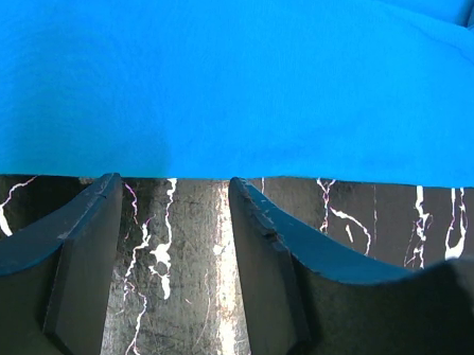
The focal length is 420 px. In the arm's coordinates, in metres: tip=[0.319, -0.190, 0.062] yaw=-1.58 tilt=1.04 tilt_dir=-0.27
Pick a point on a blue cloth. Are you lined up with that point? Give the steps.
Blue cloth: pixel (220, 28)
Going straight down, the gripper lands at: (131, 189)
Gap right in the picture ~ 0.044 m
Gap up in the picture ~ 0.084 m
Picture right, in the arm's axes = (cos(yaw), sin(yaw)) = (cos(-1.58), sin(-1.58)) = (-0.009, -1.000)
Picture up, in the arm's axes = (-sin(yaw), cos(yaw)) = (1.000, -0.009)
Move = gap right * picture right + gap up * picture up = 0.044 * (-0.009, -1.000) + 0.084 * (1.000, -0.009) = (0.084, -0.045) m
New position = tip + move = (0.319, -0.190) + (0.084, -0.045) = (0.403, -0.235) m
Distance to move = sqrt(0.084**2 + (-0.045)**2) = 0.095 m
Lined up (within 0.02 m)? 0.095 >= 0.02, so no
